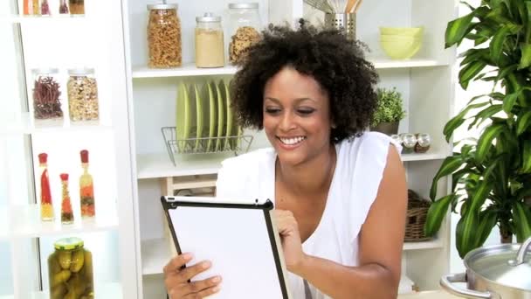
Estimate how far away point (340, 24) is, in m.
2.662
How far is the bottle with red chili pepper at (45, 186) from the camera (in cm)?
249.4
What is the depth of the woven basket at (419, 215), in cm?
283.4
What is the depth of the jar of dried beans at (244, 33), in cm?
265.4
